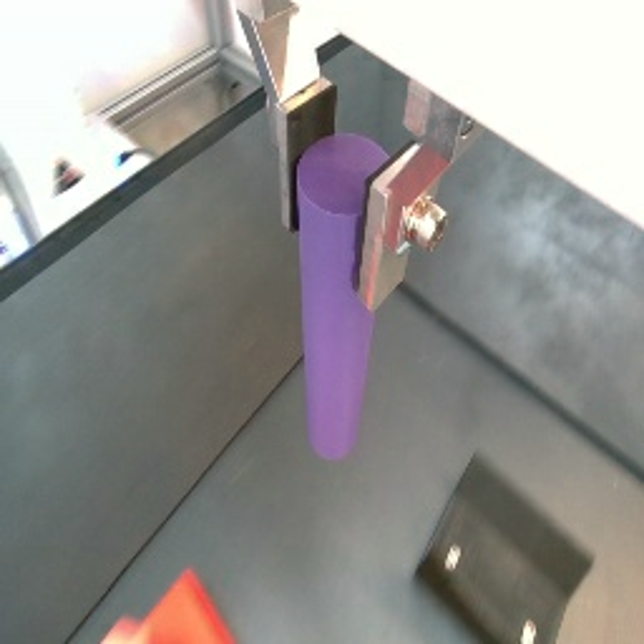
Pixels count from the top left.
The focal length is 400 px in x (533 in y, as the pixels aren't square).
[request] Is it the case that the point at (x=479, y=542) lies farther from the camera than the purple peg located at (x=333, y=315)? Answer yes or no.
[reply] yes
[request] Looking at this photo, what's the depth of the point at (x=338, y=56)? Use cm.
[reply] ~57.6cm
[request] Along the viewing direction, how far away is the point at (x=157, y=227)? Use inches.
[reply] ~15.1in
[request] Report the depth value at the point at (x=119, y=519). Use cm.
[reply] ~36.6cm
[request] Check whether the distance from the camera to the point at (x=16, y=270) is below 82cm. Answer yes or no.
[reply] yes
